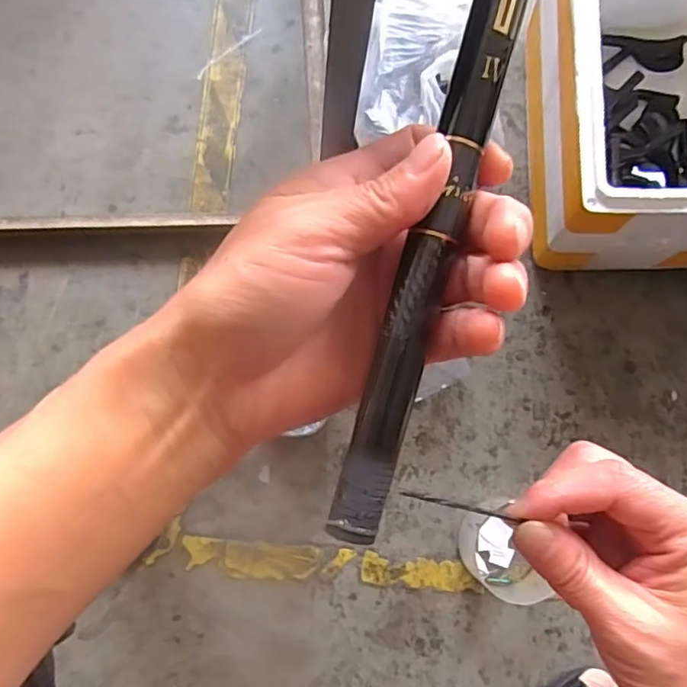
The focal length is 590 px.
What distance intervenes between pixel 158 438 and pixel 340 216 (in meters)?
0.094

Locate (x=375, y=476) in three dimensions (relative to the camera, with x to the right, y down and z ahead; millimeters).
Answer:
(11, 45, 194)

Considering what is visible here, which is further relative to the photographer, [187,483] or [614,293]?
[614,293]

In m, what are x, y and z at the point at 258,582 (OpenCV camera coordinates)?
(-0.098, 0.281, 0.673)

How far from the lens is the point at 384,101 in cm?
65.4

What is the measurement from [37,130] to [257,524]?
540 mm

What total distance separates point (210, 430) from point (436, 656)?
0.602 m

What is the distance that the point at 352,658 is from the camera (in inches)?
26.10

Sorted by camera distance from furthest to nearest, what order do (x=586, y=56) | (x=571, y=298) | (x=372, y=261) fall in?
(x=571, y=298) > (x=586, y=56) > (x=372, y=261)

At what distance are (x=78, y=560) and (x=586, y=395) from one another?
2.206 feet

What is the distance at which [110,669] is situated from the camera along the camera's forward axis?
2.118 ft

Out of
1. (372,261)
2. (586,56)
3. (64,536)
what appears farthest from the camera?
(586,56)

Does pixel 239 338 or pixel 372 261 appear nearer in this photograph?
pixel 239 338

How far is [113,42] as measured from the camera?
0.794 meters

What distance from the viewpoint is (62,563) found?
18.7cm

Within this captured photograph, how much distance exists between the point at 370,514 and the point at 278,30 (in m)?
0.771

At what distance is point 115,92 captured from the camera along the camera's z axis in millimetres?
779

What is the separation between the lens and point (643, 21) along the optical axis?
2.469 ft

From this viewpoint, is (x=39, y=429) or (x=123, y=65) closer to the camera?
(x=39, y=429)

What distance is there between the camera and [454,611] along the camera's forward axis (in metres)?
0.676

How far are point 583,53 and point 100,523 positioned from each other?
60.3cm

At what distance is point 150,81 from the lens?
78.6 centimetres

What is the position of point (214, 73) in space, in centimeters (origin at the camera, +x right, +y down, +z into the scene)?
(-15.9, -33.2, 78.7)
